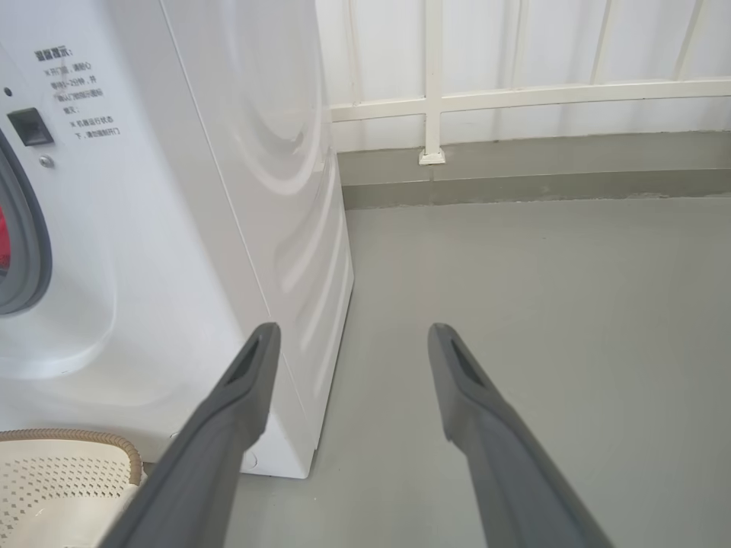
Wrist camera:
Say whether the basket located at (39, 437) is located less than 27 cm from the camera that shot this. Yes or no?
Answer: No
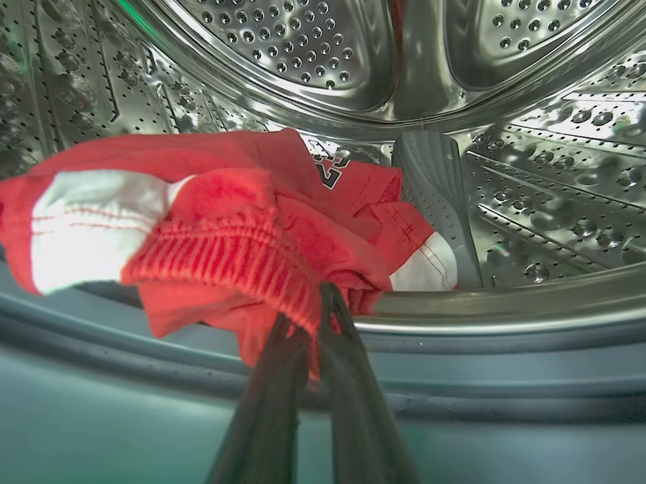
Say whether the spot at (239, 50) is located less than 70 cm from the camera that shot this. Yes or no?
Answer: Yes
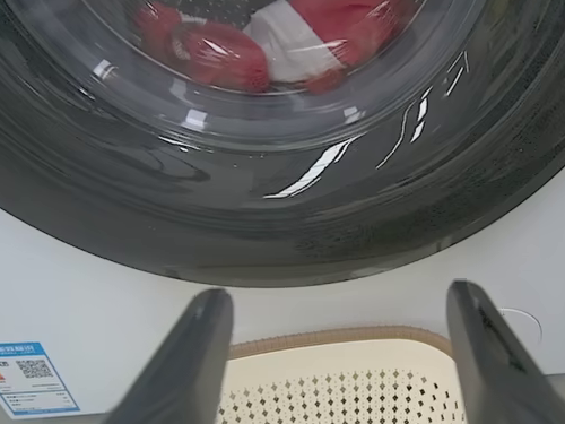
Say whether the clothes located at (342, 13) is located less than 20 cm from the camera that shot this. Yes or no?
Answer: No
